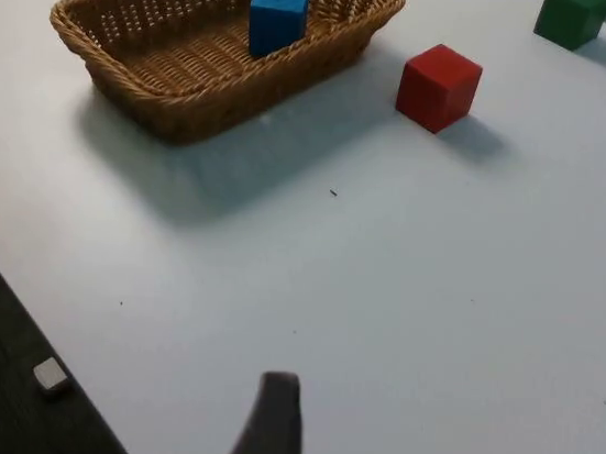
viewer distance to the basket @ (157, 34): 677 millimeters
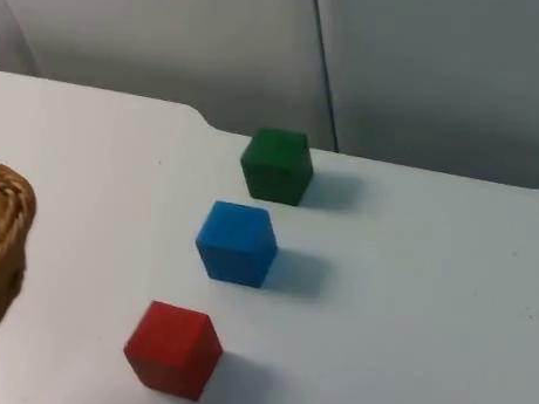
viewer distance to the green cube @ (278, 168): 650 millimeters
